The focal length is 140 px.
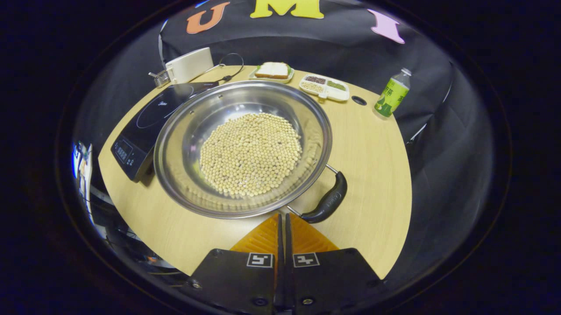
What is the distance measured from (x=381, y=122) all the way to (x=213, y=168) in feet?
1.505

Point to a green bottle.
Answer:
[391, 92]

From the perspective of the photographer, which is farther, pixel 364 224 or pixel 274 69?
pixel 274 69

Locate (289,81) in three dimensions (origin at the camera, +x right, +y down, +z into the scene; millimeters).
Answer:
(27, -315, 419)

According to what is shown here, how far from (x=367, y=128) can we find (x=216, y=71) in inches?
26.49

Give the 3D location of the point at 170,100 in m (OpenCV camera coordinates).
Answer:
(-0.305, -0.188, 0.262)

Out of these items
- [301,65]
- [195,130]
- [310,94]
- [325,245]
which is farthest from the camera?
[301,65]

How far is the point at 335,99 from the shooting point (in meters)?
0.356

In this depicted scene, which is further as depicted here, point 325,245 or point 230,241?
point 230,241

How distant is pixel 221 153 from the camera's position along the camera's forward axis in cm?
22.9

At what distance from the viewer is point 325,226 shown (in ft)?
0.627

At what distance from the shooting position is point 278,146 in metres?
0.239

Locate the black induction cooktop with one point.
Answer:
[144,122]

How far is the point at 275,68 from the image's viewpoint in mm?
402

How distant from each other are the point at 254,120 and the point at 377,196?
0.292m

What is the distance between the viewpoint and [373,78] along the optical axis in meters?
0.465

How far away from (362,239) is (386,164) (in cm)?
19.4

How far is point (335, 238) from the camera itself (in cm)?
17.9

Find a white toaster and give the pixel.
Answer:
[189,65]

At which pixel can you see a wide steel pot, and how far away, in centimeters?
[184,127], 20.9 centimeters

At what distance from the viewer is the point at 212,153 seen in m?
0.227

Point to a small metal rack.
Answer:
(161, 78)
